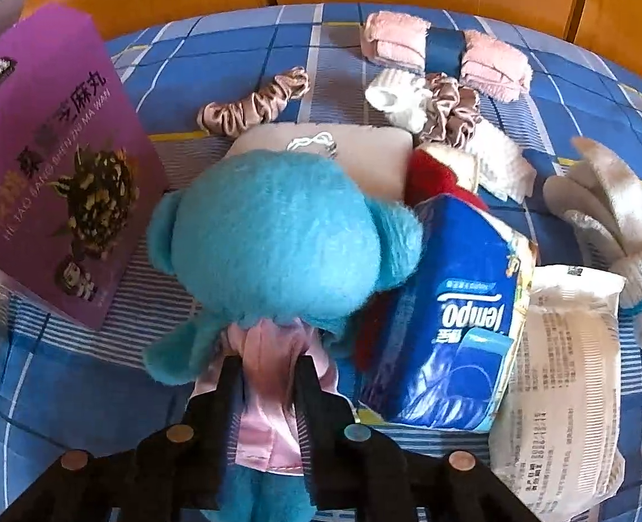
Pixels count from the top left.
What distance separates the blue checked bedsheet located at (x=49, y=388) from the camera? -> 14 cm
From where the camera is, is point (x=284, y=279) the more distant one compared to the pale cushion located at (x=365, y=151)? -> Nope
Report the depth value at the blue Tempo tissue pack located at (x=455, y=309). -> 10 cm
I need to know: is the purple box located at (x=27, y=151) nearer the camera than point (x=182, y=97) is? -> Yep
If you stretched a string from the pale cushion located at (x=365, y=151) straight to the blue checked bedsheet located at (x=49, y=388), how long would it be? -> 21 cm
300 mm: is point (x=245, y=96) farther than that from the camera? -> Nope
